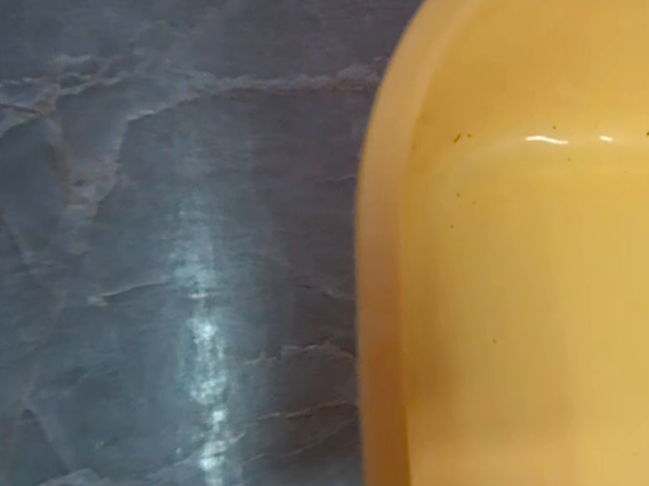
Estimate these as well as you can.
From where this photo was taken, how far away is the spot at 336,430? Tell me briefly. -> It's 0.130 metres away.
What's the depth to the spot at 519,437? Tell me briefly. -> Looks like 0.125 metres.
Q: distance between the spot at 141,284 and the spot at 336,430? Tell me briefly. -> Somewhere around 0.051 metres.
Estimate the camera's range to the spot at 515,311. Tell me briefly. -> About 0.129 metres from the camera.
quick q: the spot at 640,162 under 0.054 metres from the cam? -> No
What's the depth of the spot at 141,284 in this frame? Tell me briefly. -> Its depth is about 0.136 metres.
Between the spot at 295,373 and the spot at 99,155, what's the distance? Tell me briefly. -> 0.061 metres or so.
